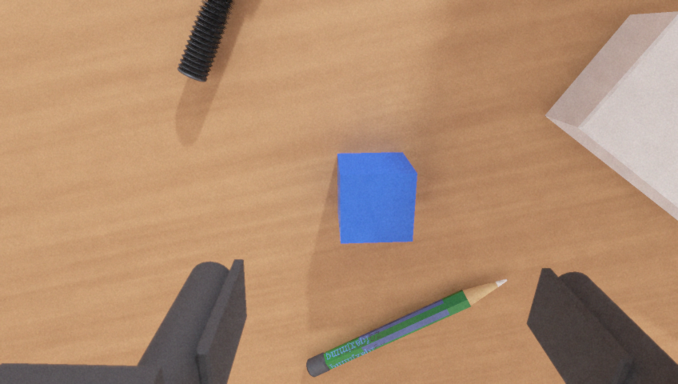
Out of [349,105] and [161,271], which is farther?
[161,271]

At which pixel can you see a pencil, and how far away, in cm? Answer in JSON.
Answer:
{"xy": [398, 328], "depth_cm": 17.3}

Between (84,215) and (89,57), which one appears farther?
(84,215)

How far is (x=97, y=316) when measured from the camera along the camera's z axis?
0.567 feet

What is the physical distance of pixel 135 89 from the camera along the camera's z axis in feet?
0.46

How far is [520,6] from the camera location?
0.13m

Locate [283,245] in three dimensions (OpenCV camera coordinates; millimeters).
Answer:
(-23, 22, 164)

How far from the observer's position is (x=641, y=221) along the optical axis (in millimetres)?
166

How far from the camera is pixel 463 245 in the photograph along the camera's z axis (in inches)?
6.58

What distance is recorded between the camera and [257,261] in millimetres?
166

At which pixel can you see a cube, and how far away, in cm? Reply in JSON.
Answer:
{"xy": [376, 198], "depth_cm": 13.1}

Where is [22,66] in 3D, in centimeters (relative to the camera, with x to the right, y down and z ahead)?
(-10.7, -4.2, 13.5)

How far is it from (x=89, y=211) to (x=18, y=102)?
0.147 ft

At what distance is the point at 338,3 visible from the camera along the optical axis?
13.2cm

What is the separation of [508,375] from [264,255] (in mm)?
134

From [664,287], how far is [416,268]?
0.374 ft

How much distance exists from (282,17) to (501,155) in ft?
0.31

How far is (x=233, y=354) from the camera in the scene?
7.3cm
